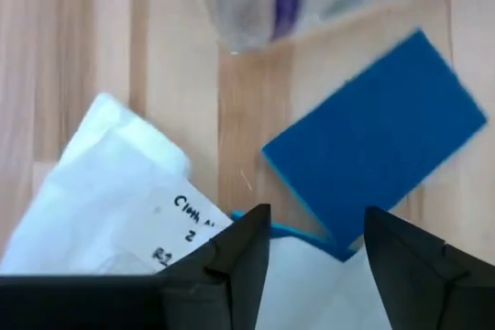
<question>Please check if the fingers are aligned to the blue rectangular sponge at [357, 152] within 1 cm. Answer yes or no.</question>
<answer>No</answer>
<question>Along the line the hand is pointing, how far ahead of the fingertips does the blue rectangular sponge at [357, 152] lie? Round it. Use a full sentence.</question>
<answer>The forward distance from the fingertips along the approach axis to the blue rectangular sponge at [357, 152] is 2 in.</answer>
